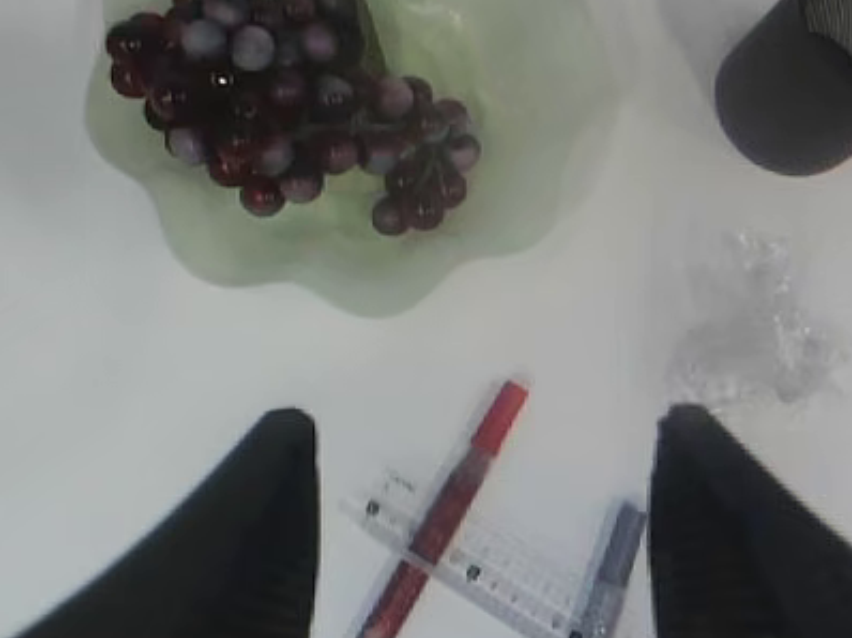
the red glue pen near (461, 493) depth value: 45.6 cm
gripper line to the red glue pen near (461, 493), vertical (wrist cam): down by 20.8 cm
